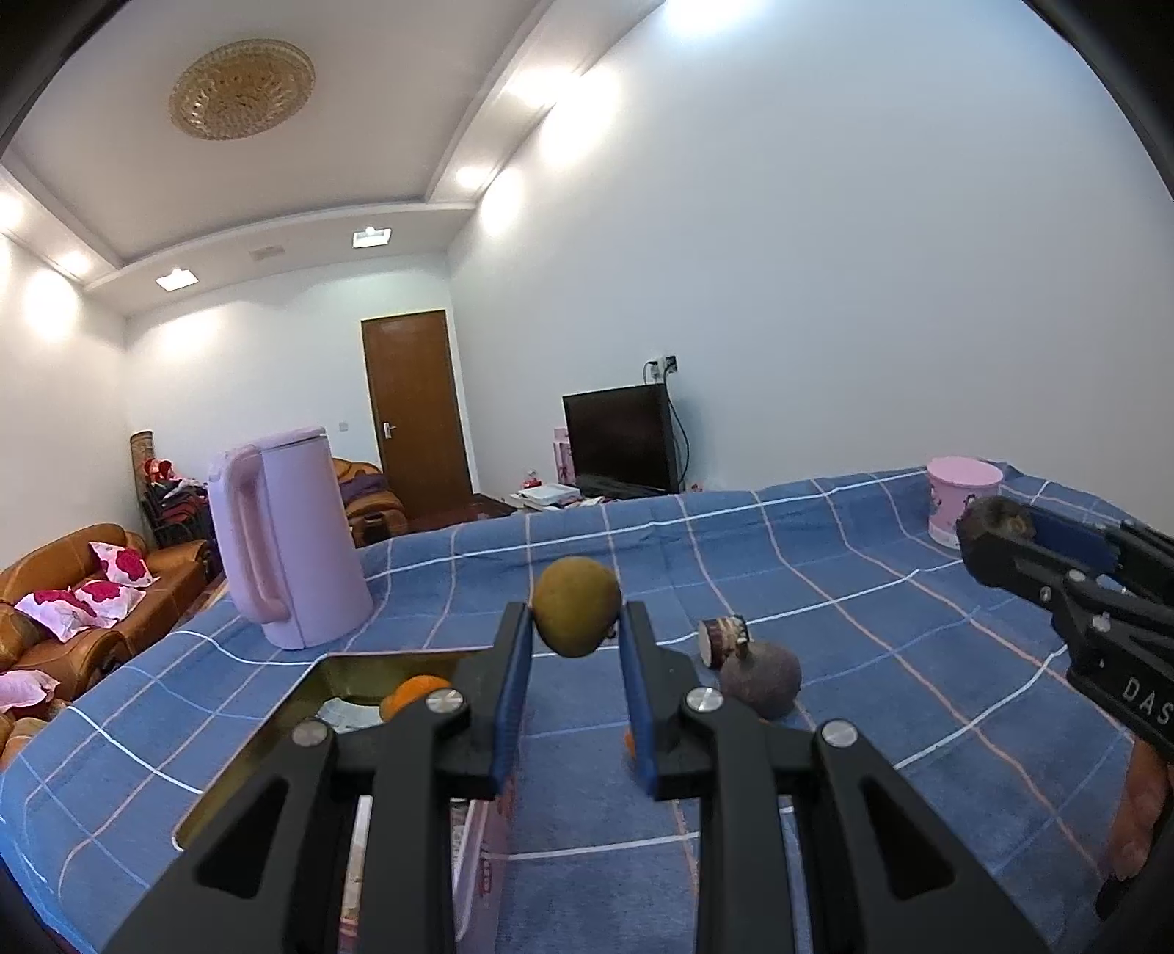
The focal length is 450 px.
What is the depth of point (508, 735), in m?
0.075
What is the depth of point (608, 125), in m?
1.601
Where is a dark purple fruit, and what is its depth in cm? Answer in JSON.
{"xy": [759, 679], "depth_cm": 21.8}
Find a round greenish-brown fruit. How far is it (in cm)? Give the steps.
Location: (575, 605)
Endpoints: (575, 556), (575, 657)
Apparent size = 657 - 556 = 101 px
Physical size ≈ 2.8 cm
Depth = focal length · physical size / apparent size = 450 · 2.8 / 101 = 12.5 cm
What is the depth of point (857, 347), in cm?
104.8
